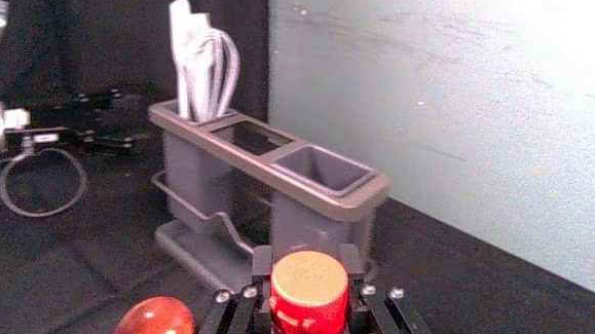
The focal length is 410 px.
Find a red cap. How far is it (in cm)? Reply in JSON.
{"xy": [309, 297], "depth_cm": 12.7}
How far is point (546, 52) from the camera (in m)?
0.64
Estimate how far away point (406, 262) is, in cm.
44.2
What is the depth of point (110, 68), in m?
0.91
